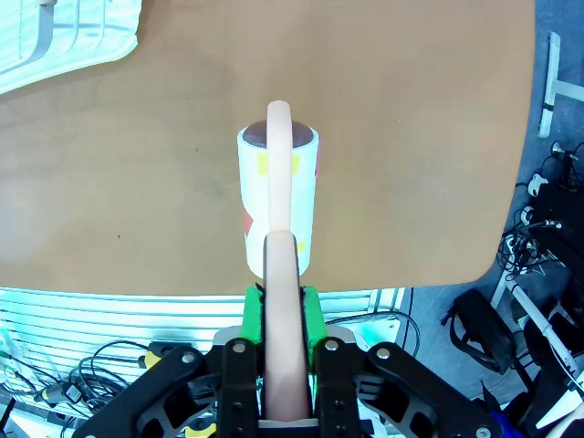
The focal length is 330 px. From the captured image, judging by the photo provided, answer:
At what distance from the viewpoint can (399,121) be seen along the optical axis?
0.29 meters

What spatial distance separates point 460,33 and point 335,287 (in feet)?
1.01

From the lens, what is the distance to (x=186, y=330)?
1.690 ft

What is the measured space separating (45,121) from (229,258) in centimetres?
25.5

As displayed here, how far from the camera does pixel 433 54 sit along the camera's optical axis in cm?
26.5

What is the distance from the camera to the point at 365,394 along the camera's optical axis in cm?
10.2

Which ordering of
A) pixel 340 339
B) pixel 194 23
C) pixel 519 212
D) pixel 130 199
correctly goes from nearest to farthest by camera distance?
pixel 340 339 → pixel 194 23 → pixel 130 199 → pixel 519 212

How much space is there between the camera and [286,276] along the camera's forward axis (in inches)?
5.44

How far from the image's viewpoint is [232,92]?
0.28 metres

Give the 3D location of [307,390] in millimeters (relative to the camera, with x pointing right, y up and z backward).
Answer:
(5, -55, -100)

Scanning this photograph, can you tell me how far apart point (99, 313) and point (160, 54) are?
0.45 meters

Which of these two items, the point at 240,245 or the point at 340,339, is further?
the point at 240,245

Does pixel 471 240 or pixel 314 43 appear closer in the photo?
pixel 314 43

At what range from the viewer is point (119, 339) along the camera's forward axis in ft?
1.71

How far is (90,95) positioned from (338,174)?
258 millimetres

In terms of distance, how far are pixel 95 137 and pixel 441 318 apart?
1.92 metres

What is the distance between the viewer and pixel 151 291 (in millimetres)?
365

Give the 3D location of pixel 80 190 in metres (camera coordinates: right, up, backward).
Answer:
(-0.227, 0.038, -0.303)

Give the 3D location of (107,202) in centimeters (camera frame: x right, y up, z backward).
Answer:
(-19.6, 2.5, -31.2)

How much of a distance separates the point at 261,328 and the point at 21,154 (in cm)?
35.5

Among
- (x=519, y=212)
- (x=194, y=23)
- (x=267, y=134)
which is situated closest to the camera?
(x=267, y=134)

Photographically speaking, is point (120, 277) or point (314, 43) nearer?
point (314, 43)

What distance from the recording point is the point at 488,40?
0.26 meters
